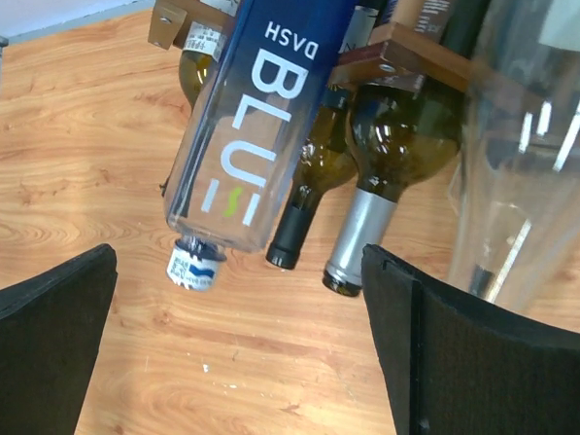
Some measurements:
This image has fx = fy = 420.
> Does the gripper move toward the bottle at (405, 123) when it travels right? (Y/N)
Y.
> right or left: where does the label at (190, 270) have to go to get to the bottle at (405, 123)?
Right.
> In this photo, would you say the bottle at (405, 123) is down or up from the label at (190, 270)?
Up.
